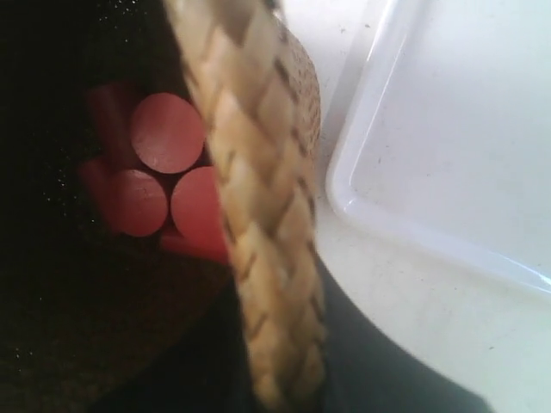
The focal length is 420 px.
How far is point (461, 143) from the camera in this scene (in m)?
0.276

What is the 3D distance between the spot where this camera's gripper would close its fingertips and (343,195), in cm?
18.1

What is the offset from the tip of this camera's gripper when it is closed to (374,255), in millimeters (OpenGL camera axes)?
(70, -14, -175)

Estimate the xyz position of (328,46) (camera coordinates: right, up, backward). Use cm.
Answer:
(3.6, 9.5, -28.4)

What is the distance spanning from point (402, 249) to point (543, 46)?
0.153 m

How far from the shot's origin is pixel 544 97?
26.4 cm

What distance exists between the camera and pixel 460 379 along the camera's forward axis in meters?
0.295

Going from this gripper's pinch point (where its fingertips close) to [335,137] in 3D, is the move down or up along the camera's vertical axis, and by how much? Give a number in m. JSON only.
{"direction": "up", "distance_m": 0.067}

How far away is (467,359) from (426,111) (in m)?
0.170

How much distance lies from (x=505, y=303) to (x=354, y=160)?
5.41 inches

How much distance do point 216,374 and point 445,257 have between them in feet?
0.827

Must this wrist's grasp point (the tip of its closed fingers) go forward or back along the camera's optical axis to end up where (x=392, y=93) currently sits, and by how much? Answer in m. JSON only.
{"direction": "forward", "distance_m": 0.160}

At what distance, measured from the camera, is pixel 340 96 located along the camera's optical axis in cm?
28.6

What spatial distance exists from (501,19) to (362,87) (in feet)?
0.300

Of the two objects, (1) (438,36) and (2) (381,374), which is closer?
(2) (381,374)

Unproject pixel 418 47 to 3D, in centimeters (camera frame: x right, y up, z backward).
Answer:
(9.3, 9.1, -27.4)

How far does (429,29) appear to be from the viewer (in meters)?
0.272

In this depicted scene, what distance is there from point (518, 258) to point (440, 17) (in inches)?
6.41

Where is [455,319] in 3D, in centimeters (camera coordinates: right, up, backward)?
(12.3, -8.9, -29.1)

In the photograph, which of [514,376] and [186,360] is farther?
[514,376]

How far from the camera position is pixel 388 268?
0.295 meters

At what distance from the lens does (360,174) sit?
29.0cm

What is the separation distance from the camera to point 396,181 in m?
0.287

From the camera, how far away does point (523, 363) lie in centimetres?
28.5

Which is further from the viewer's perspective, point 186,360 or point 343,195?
point 343,195
